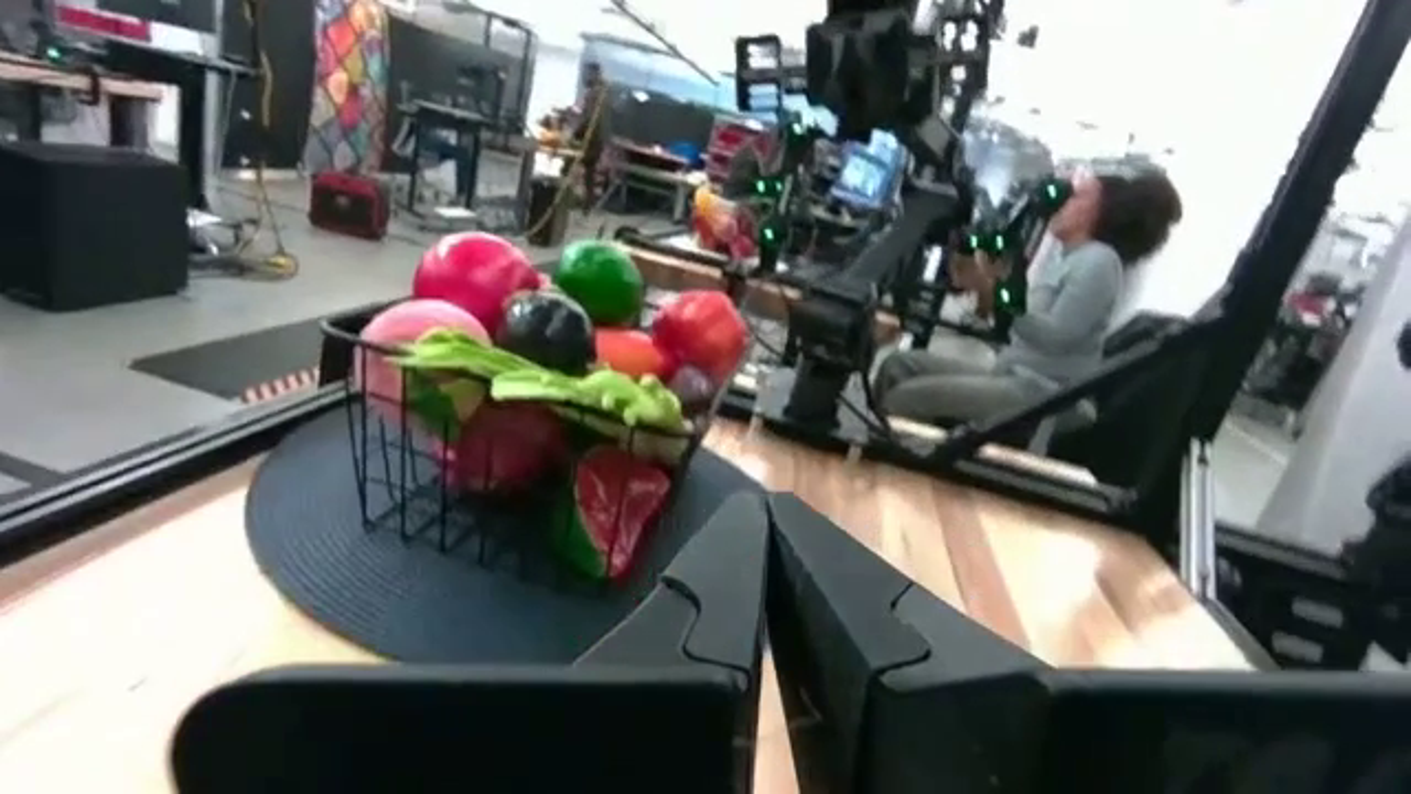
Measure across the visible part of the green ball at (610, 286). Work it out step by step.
Physical size ≈ 7.0 cm
Endpoints: (568, 247), (639, 313)
Apparent size = √((639 − 568)² + (313 − 247)²) = 97 px
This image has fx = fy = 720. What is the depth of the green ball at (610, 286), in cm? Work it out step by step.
Depth = focal length × physical size / apparent size = 720 × 7.0 / 97 = 52.0 cm
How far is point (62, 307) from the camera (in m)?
2.694
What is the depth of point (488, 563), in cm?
42.7
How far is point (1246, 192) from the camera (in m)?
4.484
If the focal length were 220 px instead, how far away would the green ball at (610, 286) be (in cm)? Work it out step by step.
Depth = focal length × physical size / apparent size = 220 × 7.0 / 97 = 15.9 cm
